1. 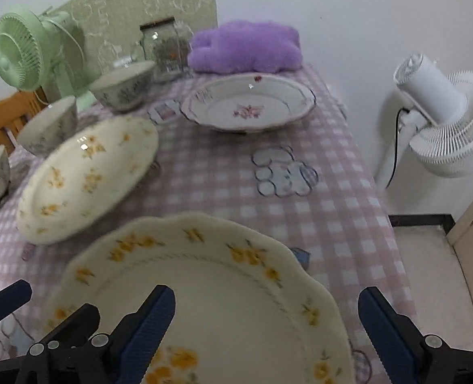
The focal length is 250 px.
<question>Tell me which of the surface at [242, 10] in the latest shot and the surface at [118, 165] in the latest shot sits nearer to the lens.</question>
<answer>the surface at [118, 165] in the latest shot</answer>
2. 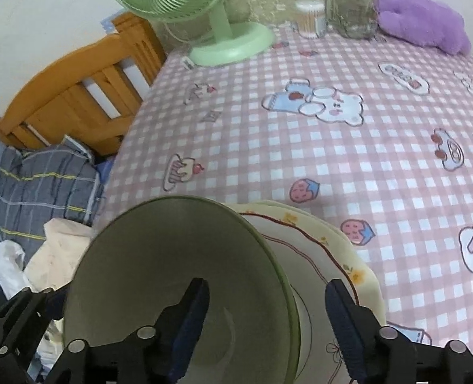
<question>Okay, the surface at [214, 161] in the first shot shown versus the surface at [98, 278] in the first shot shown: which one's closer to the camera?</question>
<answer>the surface at [98, 278] in the first shot shown</answer>
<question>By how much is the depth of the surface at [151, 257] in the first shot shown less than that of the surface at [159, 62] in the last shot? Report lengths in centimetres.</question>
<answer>37.2 centimeters</answer>
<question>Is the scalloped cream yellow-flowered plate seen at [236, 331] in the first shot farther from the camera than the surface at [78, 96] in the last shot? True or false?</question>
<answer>false</answer>
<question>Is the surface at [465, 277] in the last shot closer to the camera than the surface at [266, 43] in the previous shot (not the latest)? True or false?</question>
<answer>true</answer>
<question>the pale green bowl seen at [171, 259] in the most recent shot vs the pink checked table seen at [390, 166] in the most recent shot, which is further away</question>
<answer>the pink checked table</answer>
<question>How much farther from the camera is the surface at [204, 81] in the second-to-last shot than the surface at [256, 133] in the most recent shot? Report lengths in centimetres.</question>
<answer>15.1 centimeters</answer>
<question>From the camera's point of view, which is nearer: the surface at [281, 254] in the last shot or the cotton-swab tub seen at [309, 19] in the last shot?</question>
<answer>the surface at [281, 254] in the last shot</answer>
